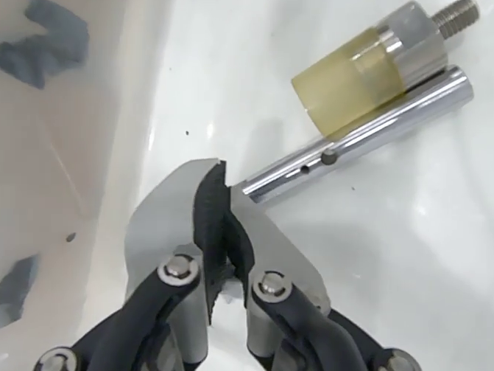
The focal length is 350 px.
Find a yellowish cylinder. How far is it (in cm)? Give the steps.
Position in the image: (355, 78)
Edge pixels: (331, 53), (367, 113)
Apparent span = √((367 − 331)² + (113 − 53)²) = 70 px
Actual span ≈ 2.5 cm
Distance from the camera = focal length × actual span ÷ apparent span = 350 × 2.5 ÷ 70 = 12.5 cm
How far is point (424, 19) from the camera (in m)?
0.109
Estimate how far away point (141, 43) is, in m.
0.172
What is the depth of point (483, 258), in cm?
12.9
